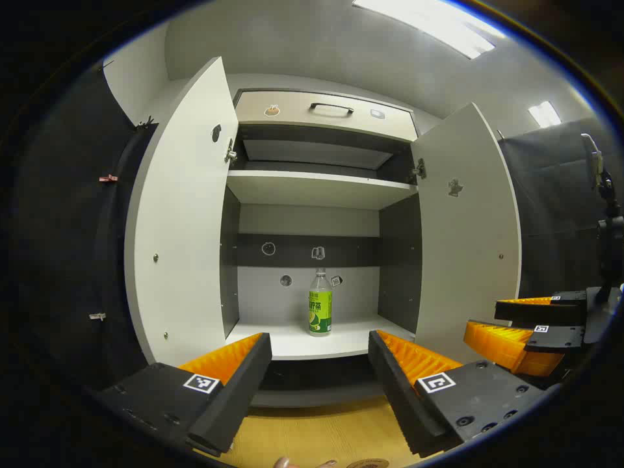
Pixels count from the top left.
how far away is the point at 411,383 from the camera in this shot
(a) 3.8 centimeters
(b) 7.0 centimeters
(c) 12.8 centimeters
b
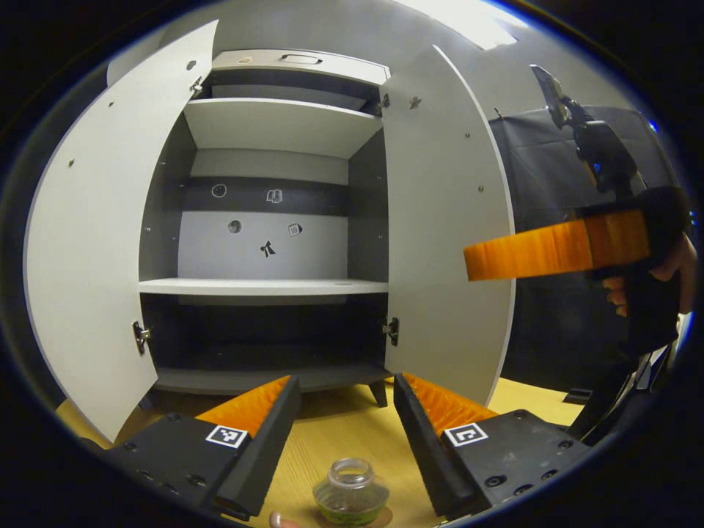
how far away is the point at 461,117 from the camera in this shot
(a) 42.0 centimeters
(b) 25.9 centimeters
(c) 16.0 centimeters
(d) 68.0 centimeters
b
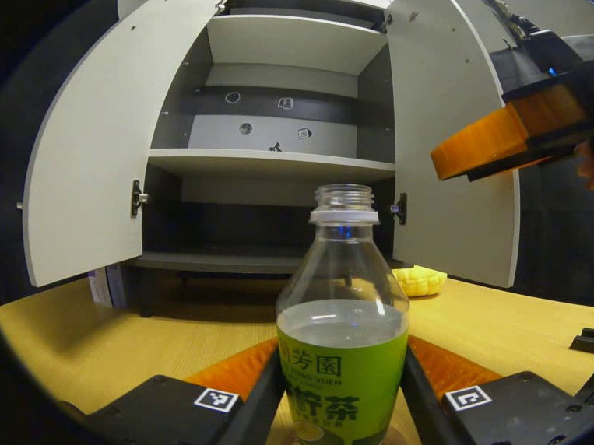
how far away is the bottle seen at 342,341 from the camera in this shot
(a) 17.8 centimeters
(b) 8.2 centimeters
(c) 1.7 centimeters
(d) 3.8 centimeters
b
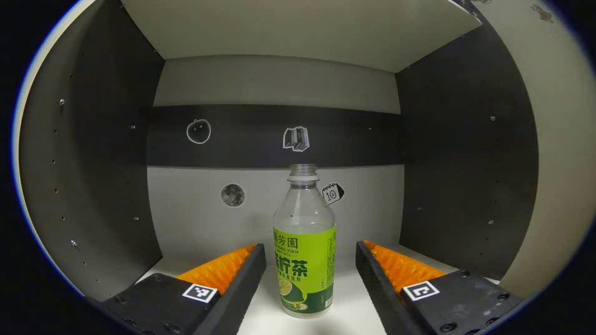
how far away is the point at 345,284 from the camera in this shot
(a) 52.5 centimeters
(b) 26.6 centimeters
b
